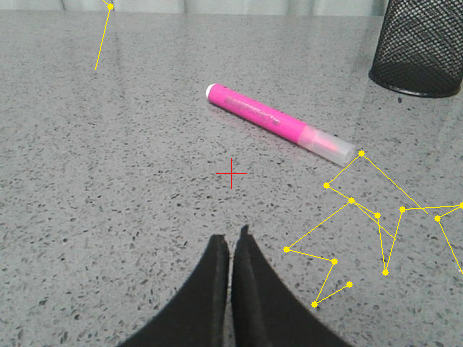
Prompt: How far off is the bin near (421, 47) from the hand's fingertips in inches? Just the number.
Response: 11.9

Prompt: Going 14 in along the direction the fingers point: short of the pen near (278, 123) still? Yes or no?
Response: No.

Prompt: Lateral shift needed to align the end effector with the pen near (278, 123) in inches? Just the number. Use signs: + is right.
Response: +1.4

